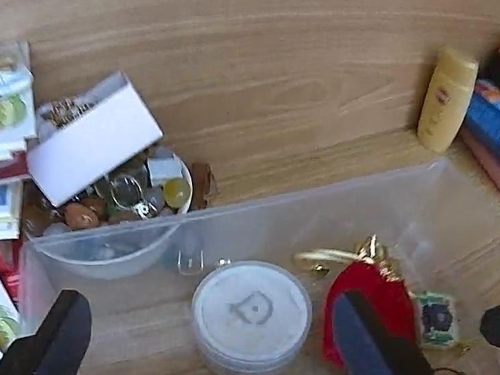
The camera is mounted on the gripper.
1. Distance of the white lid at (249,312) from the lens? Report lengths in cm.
Its depth is about 21.2 cm.
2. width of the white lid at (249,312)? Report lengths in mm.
Just about 62 mm.
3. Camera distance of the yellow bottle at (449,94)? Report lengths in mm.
It's about 329 mm away.
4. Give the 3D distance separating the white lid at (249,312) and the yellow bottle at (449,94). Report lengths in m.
Somewhere around 0.273 m.
